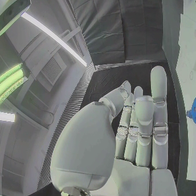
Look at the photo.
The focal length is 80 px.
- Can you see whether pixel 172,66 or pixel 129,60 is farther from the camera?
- Pixel 129,60 is further.
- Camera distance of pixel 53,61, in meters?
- It's 1.80m away.
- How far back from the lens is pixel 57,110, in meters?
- Pixel 57,110 sits about 1.58m away.
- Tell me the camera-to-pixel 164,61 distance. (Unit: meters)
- The depth is 0.97m.
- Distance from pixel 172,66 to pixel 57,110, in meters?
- Looks like 1.87m.
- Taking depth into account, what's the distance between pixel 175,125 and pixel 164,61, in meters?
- ~0.95m
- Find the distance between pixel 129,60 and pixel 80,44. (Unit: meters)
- Around 1.94m.
